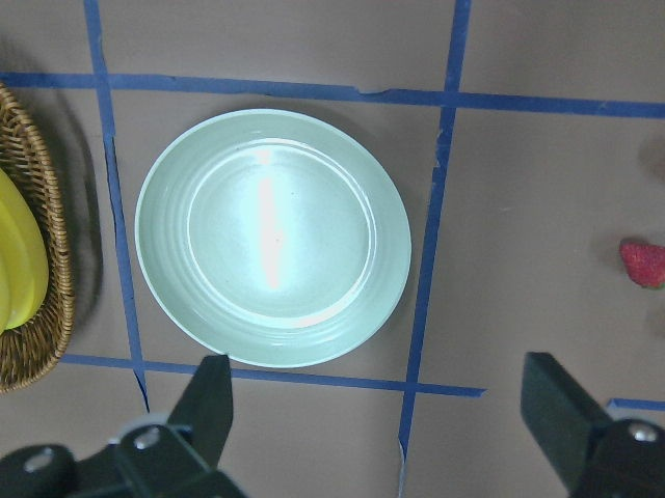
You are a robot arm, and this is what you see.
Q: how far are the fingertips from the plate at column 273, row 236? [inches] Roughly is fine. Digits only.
9
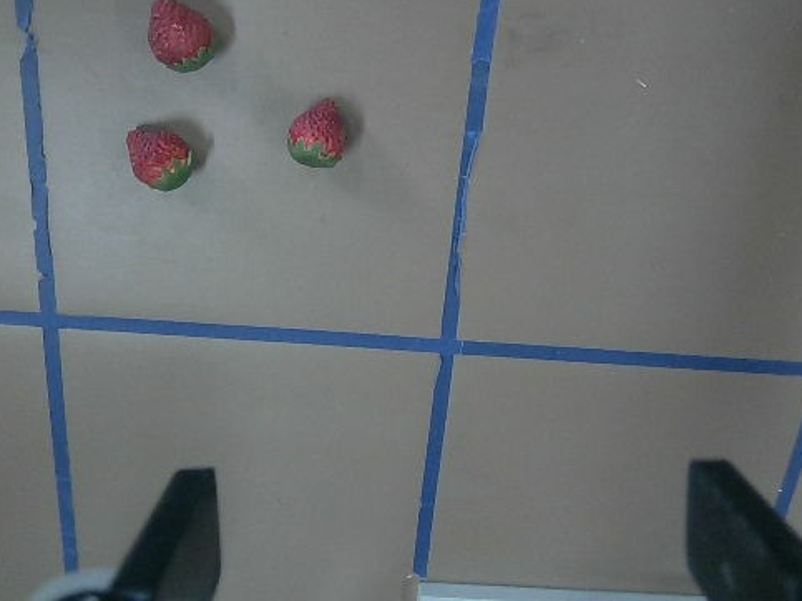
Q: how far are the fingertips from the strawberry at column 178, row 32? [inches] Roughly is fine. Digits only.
11
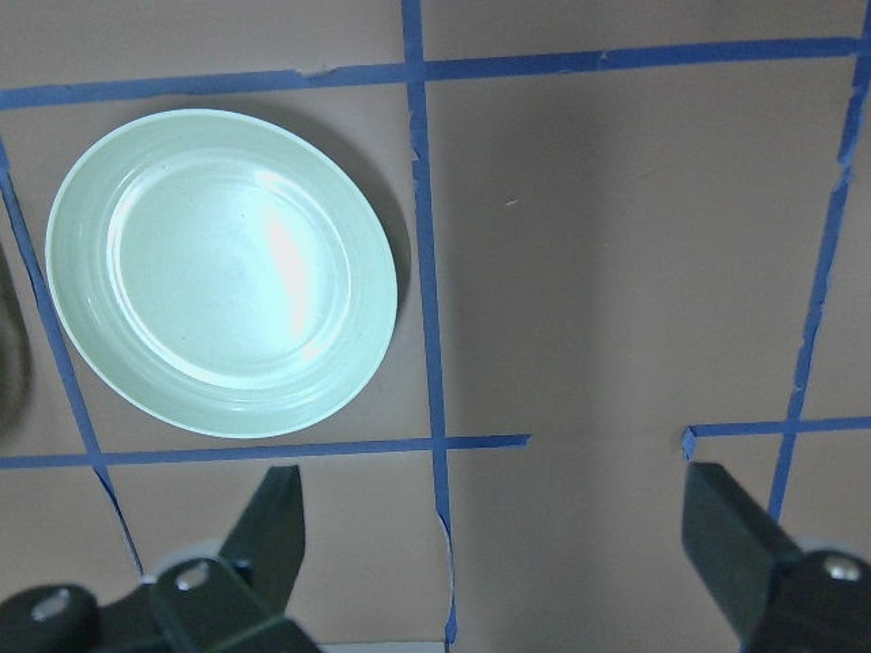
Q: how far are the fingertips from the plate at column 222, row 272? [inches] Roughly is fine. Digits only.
11
